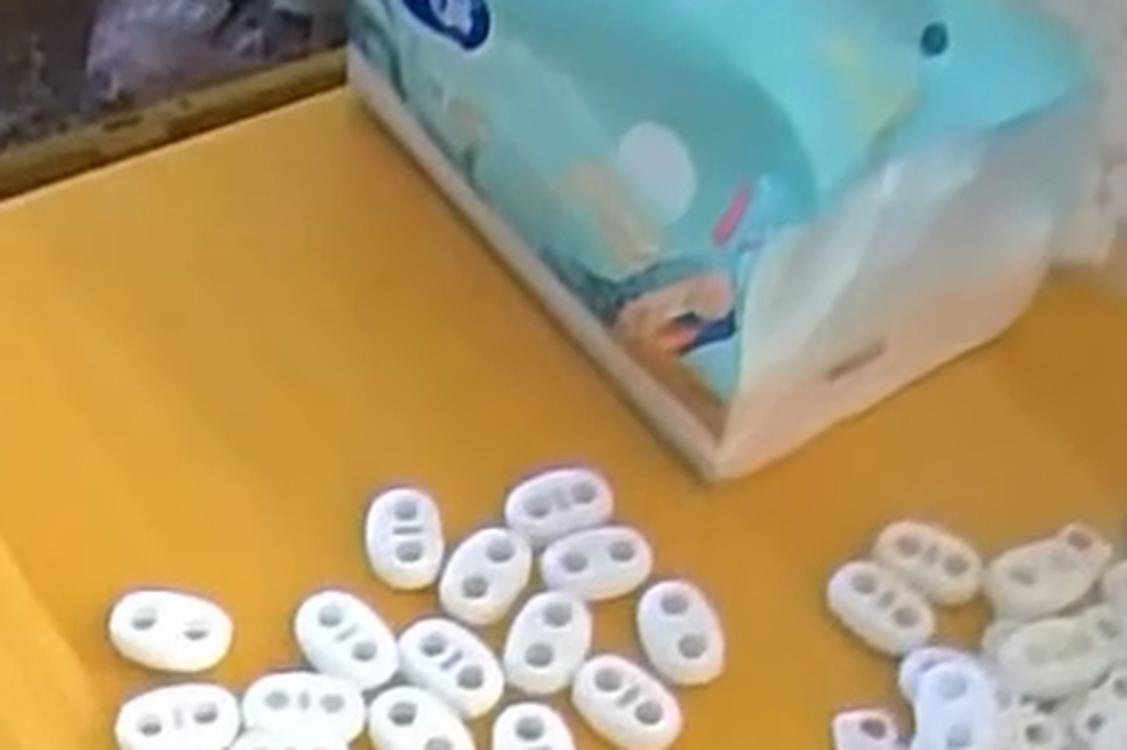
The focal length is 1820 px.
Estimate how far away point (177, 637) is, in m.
0.34
